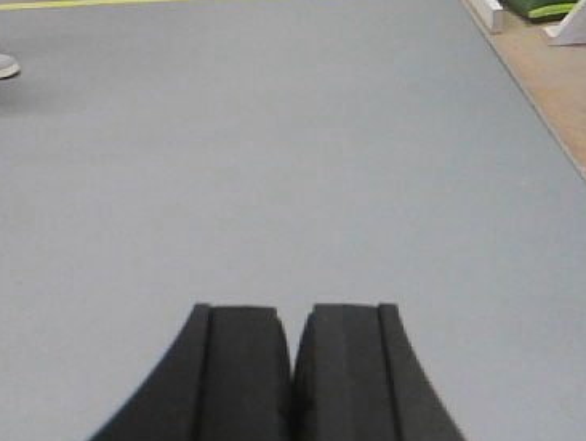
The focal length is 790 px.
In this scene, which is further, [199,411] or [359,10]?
[359,10]

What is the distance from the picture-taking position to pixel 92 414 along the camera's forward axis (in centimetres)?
128.0

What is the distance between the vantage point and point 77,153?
1960 mm

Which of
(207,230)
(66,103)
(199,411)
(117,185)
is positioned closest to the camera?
(199,411)

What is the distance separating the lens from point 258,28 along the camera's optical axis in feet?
8.454

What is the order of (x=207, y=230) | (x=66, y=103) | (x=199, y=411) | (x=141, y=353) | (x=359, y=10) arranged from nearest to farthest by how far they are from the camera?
(x=199, y=411) → (x=141, y=353) → (x=207, y=230) → (x=66, y=103) → (x=359, y=10)

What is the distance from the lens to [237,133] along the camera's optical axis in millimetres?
1998

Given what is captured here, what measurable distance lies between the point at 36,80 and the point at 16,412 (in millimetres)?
1291

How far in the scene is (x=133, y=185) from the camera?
1.826 metres

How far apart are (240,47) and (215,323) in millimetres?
2377

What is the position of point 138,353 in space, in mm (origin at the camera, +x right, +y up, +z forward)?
(-265, -227, 1383)

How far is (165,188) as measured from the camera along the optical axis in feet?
5.927

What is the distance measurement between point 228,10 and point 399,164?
116.1 centimetres

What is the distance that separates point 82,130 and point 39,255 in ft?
1.733

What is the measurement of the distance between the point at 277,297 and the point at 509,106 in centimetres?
93.1

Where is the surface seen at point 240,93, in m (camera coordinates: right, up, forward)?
(-0.147, 0.354, 2.188)

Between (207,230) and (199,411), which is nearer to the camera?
(199,411)

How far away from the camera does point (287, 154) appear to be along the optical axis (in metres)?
1.904

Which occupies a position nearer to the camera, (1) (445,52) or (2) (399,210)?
(2) (399,210)

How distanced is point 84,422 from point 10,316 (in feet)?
1.034

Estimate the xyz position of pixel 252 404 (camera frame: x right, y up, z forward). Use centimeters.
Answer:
(-0.6, -2.6, 11.5)

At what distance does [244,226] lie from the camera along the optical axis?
5.492 feet

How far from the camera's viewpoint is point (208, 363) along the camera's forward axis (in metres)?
0.120
